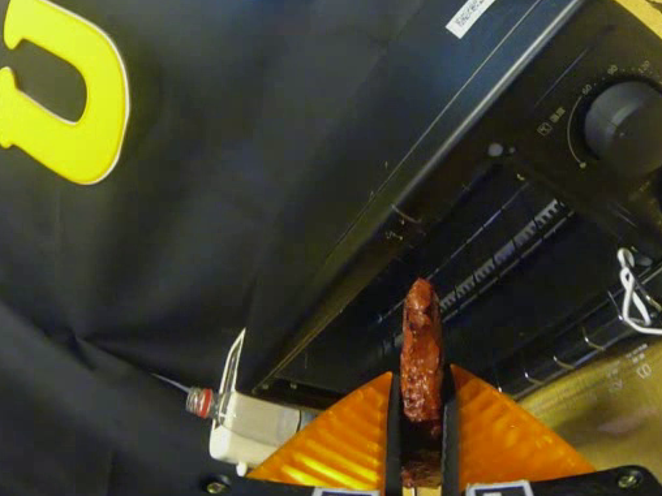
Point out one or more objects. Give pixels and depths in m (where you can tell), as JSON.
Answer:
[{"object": "black electric oven", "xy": [488, 112], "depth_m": 0.121}, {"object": "white string", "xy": [636, 293]}, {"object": "racks", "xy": [507, 264], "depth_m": 0.293}]

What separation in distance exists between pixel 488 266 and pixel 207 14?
0.43 m

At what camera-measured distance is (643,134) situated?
106 millimetres

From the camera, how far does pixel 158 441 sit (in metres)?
1.03

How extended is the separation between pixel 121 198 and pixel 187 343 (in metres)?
0.38

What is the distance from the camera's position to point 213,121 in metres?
0.51

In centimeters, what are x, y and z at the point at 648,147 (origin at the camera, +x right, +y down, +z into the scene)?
(10.8, -3.7, 10.9)

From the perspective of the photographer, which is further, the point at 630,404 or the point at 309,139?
the point at 309,139

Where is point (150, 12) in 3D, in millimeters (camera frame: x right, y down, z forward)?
(-243, -312, 404)

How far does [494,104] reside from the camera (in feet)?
0.39

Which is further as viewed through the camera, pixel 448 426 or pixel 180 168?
pixel 180 168

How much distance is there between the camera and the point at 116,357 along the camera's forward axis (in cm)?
94.0

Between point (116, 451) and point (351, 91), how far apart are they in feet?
4.09

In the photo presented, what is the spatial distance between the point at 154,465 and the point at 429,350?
4.049ft

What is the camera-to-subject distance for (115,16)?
16.07 inches

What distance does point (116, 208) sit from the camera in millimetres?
635

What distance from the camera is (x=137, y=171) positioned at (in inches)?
22.75

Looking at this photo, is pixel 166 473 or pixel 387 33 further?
pixel 166 473
